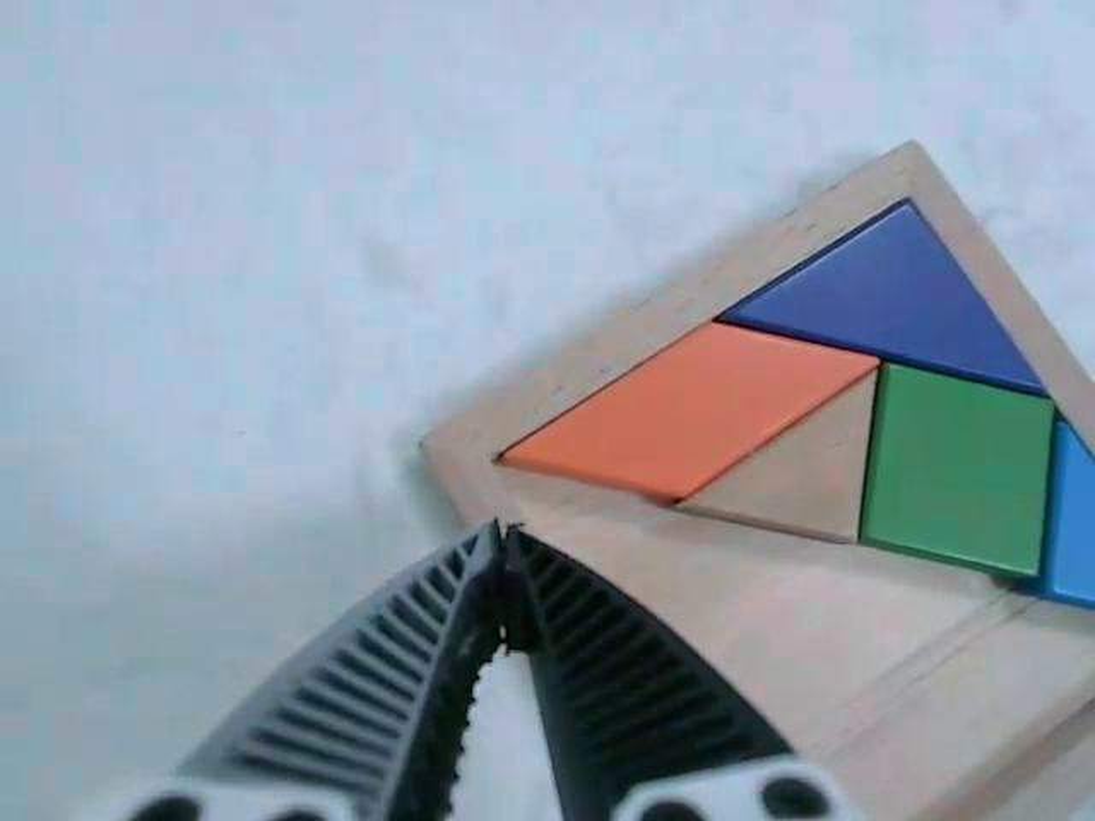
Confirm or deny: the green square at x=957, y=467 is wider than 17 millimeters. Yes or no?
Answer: Yes
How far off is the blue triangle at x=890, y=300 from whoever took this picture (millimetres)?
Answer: 152
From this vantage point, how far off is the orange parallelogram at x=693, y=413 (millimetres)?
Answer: 145
